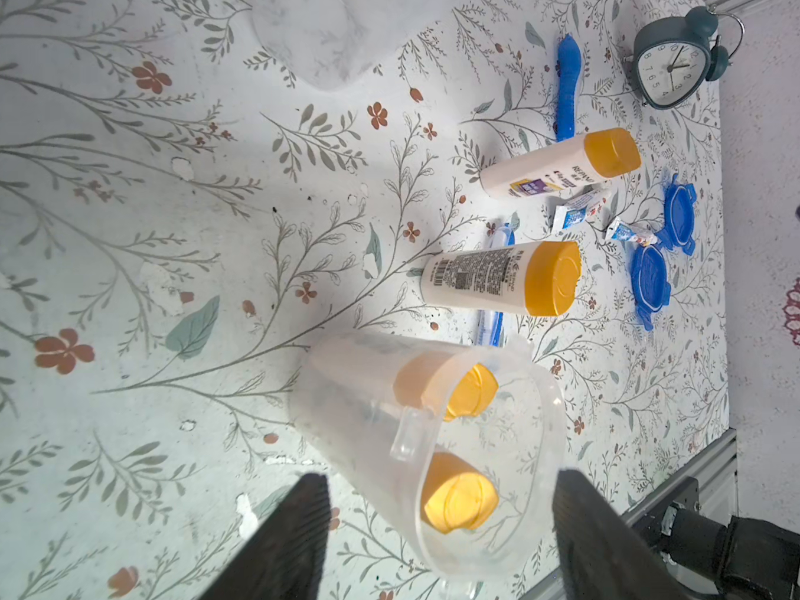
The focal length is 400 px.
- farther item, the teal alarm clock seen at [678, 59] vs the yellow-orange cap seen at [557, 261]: The teal alarm clock.
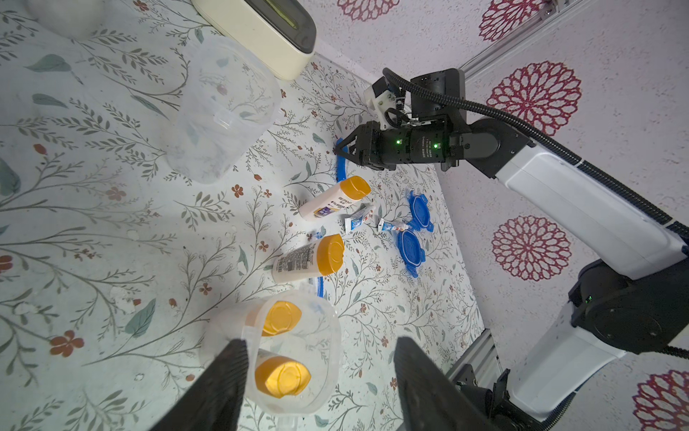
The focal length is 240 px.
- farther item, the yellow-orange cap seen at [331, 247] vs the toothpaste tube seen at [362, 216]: The toothpaste tube.
